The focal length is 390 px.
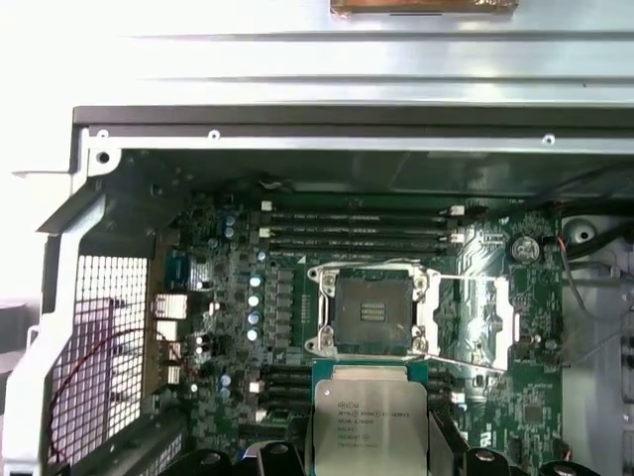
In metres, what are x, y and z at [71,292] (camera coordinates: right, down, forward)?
(-0.114, 0.023, 0.181)

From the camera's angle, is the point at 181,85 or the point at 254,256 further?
the point at 181,85

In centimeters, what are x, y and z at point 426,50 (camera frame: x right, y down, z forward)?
(9.4, -16.5, 33.4)

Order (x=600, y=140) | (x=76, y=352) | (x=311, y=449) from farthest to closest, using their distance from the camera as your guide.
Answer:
(x=76, y=352)
(x=600, y=140)
(x=311, y=449)

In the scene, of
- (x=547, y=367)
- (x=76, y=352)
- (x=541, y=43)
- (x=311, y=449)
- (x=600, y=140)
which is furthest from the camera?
(x=541, y=43)

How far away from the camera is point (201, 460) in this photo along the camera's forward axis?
100 mm

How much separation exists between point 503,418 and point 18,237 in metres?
0.43

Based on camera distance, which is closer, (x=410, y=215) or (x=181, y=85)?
(x=410, y=215)

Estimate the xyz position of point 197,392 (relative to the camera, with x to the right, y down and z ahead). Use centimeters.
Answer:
(-9.4, 11.7, 30.6)

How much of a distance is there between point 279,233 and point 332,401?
0.585ft

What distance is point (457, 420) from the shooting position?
0.28 metres

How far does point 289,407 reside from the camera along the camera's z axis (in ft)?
0.98

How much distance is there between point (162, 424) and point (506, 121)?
290mm

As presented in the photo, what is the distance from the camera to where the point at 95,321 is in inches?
8.68

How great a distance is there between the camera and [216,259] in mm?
311

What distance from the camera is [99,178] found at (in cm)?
17.7

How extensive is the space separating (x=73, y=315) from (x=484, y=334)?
268mm

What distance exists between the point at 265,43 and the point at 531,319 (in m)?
0.32

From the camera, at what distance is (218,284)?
12.20 inches

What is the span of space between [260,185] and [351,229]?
3.03 inches

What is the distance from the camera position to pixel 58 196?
0.17m

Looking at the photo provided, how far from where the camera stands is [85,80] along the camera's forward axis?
342 millimetres

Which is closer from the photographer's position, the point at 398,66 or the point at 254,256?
the point at 254,256
